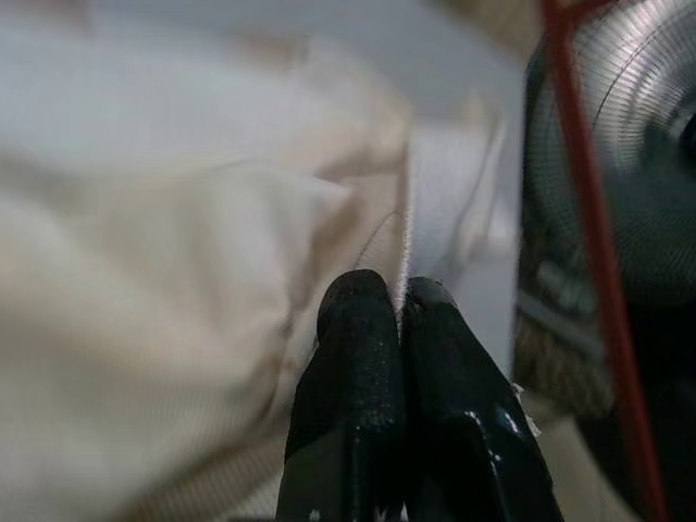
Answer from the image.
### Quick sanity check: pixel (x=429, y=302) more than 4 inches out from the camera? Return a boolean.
false

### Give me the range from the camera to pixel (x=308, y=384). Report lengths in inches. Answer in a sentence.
I'd estimate 2.6 inches.

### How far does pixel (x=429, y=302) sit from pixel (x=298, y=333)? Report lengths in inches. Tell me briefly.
1.0 inches

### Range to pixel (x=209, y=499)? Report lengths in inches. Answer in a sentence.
It's 2.9 inches away.

